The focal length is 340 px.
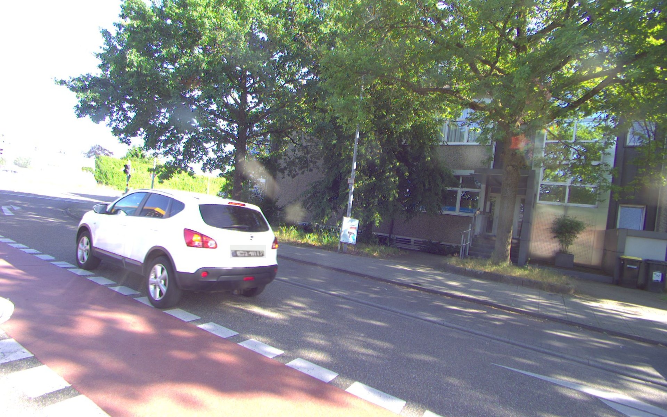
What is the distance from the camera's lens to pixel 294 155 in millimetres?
24895

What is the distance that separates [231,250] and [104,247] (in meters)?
2.74

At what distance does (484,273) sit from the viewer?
983cm

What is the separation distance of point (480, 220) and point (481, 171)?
2087mm

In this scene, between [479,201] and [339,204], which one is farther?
[479,201]

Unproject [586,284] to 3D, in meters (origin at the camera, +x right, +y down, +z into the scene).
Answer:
(8.42, 2.14, 11.47)

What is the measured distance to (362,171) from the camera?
14.0 m

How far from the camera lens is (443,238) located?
19190mm

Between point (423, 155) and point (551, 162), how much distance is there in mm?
7298

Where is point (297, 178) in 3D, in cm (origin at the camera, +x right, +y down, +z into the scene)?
(-268, -275, 2456)

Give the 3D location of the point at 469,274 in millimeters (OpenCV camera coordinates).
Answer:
(3932, 1599, 10005)

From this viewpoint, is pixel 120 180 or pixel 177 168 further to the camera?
pixel 120 180

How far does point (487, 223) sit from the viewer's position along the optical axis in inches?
731

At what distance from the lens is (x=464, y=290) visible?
8315mm

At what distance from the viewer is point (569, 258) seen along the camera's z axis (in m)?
14.1

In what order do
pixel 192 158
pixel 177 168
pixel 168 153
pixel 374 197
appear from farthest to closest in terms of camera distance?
pixel 192 158 > pixel 177 168 > pixel 168 153 > pixel 374 197

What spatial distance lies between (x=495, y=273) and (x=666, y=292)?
720cm

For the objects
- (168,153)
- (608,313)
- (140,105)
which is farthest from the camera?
(168,153)

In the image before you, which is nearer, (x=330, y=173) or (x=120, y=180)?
(x=330, y=173)

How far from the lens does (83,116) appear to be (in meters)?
14.2

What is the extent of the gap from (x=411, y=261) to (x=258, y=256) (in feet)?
28.2

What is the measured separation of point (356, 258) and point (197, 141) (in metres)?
10.7

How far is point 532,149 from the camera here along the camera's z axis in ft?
20.7
